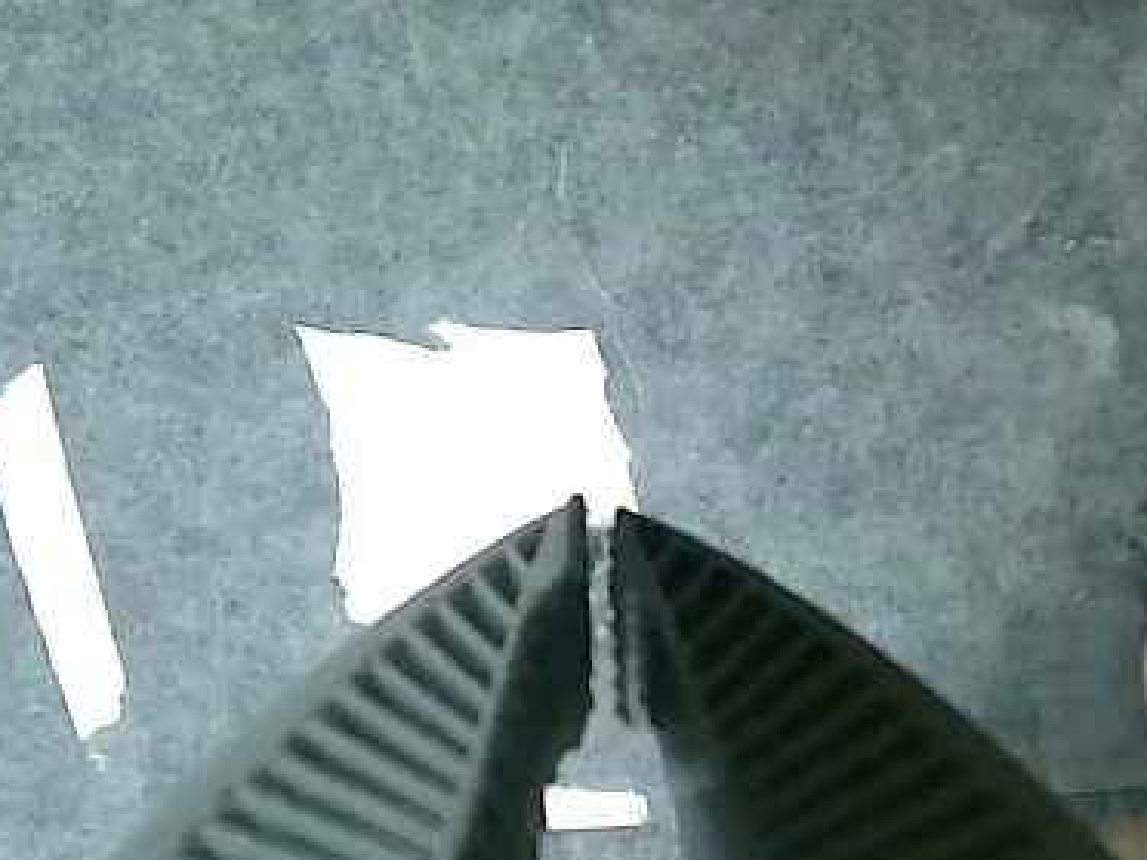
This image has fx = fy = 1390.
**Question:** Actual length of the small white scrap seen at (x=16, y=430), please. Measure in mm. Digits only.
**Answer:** 59

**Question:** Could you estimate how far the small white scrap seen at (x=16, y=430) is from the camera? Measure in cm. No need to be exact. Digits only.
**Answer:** 21

